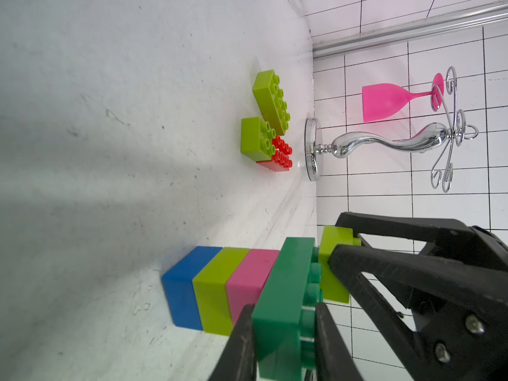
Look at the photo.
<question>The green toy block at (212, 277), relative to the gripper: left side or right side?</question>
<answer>left</answer>
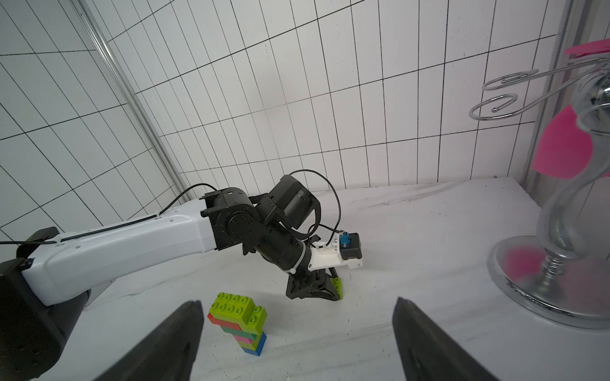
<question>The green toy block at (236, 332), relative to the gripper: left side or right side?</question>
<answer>left</answer>
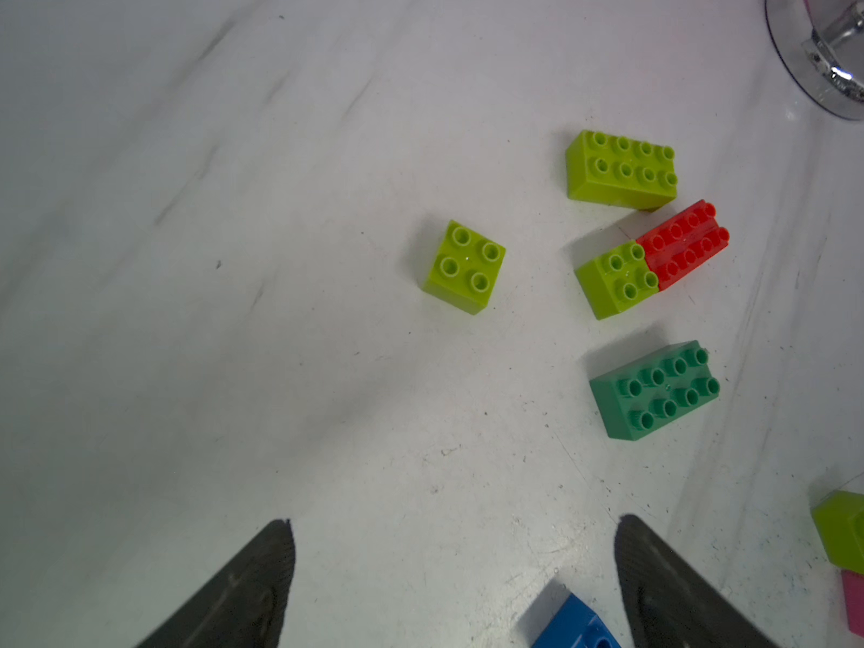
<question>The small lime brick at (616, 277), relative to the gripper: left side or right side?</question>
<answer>right</answer>
